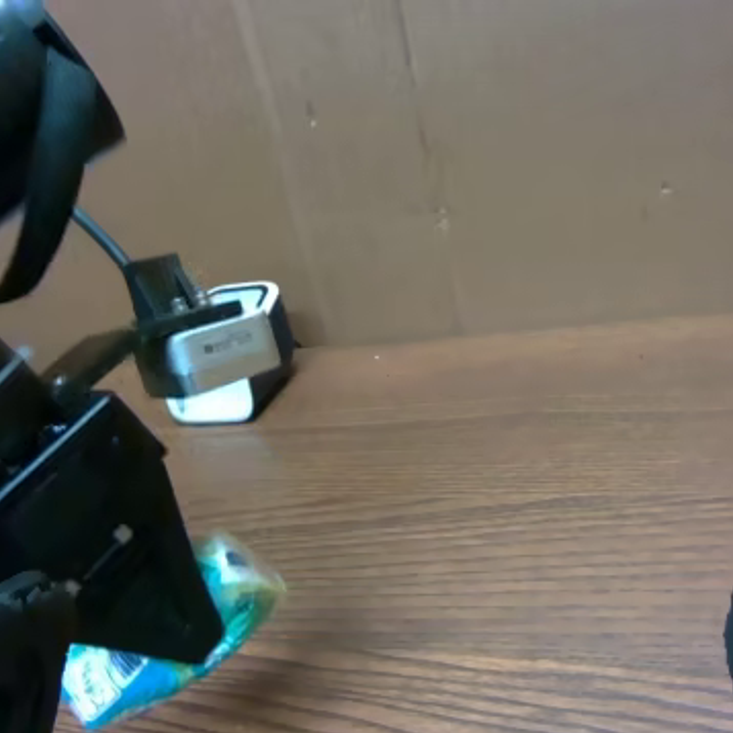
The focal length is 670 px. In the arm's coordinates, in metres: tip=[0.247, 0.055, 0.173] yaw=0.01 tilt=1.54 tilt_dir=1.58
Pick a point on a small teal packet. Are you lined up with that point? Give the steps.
Small teal packet: pixel (119, 682)
Going straight down, the gripper lands: below the image
Gap right in the image ≈ -0.137 m
Gap up in the image ≈ 0.100 m
Image right, in the arm's axes = (cos(yaw), sin(yaw)) = (cos(0.01), sin(0.01)) = (1.000, 0.010)
Image up, in the arm's axes = (-sin(yaw), cos(yaw)) = (-0.010, 1.000)
Move = gap right × image right + gap up × image up = -0.137 × (1.000, 0.010) + 0.100 × (-0.010, 1.000) = (-0.138, 0.099) m
New position = tip + move = (0.247, 0.055) + (-0.138, 0.099) = (0.109, 0.154) m
Distance to move = √((-0.138)² + 0.099²) = 0.170 m
Lined up (within 0.02 m)? 0.170 ≥ 0.02, so no
